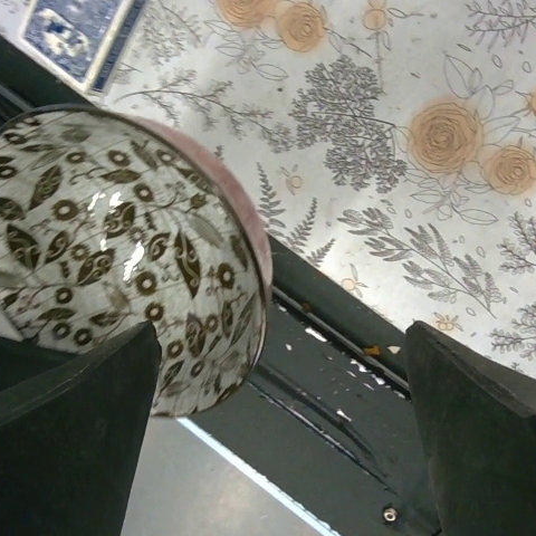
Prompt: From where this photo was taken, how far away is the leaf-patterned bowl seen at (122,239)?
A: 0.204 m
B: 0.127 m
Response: A: 0.204 m

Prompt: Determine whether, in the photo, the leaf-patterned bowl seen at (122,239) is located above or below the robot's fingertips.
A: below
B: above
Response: B: above

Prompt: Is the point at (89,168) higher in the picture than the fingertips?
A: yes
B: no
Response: A: yes

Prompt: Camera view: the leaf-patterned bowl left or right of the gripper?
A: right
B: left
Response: B: left

